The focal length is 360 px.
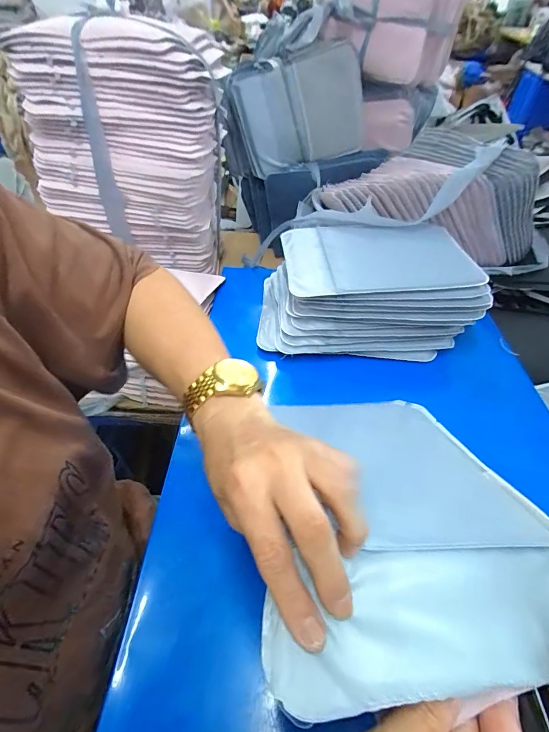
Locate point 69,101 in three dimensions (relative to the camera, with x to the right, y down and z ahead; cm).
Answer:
(-34.9, -45.5, 66.2)

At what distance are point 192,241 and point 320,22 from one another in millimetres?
726

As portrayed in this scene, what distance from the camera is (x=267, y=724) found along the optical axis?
0.28 m

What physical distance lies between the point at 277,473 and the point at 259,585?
226mm

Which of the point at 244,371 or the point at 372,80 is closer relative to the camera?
the point at 244,371

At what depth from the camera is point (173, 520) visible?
15.97 inches

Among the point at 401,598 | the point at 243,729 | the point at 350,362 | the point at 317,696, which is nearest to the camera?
the point at 317,696

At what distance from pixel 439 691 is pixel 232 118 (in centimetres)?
112.7

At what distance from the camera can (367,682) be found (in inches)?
6.36

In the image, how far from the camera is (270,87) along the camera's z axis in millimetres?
907

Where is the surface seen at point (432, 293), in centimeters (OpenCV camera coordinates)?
(24.3, -10.9, 53.5)

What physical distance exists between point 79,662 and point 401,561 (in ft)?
0.90

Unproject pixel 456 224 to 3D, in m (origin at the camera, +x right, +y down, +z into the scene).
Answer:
(0.360, -0.276, 0.691)

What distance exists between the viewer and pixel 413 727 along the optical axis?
0.509 feet

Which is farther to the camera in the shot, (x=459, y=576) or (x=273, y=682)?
(x=459, y=576)

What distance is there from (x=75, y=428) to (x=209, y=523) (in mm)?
180

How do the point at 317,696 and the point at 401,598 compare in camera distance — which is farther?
the point at 401,598

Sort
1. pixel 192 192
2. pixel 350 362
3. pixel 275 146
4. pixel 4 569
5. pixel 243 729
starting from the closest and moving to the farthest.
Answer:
pixel 4 569 → pixel 243 729 → pixel 350 362 → pixel 192 192 → pixel 275 146

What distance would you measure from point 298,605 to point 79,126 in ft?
2.71

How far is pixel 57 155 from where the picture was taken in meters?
0.73

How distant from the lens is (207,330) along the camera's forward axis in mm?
337

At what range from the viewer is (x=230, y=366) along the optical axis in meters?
0.30

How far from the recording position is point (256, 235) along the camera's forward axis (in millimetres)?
1193
